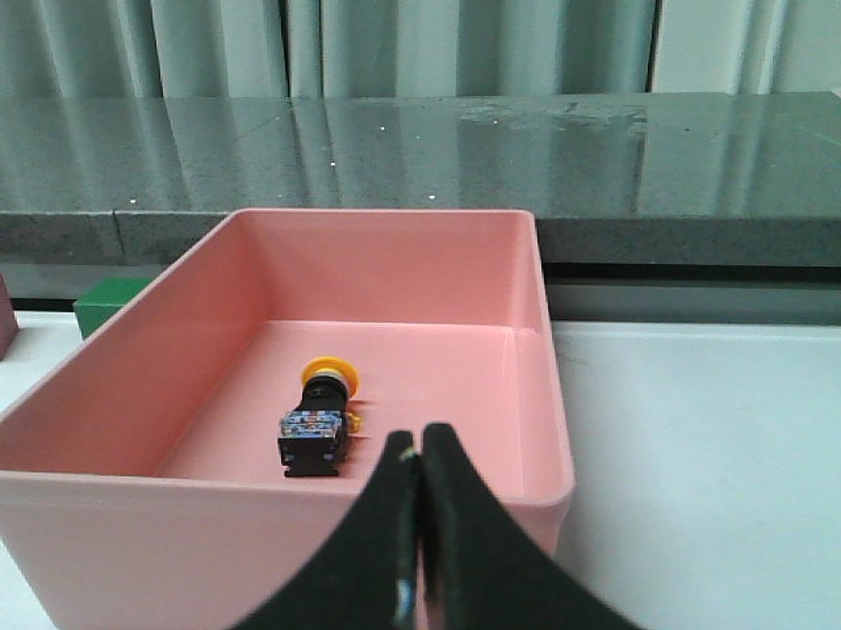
The pink bin seen at <153, 512> is positioned to the gripper's left.
In the wrist camera image, the vertical offset of the pink bin seen at <153, 512> from the gripper's pointing line is 8.6 cm down.
In the gripper's forward direction, the gap from the tips to the pink bin seen at <153, 512> measures 9.9 cm.
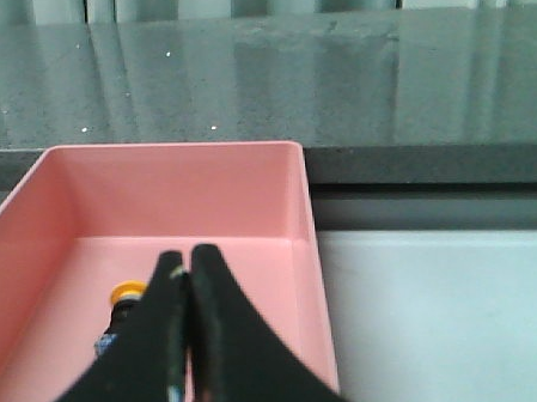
The pink bin seen at <1, 339> is positioned to the gripper's left.
In the wrist camera image, the vertical offset of the pink bin seen at <1, 339> from the gripper's pointing line is 22.3 cm down.
In the gripper's forward direction, the gap from the tips to the pink bin seen at <1, 339> measures 25.6 cm.
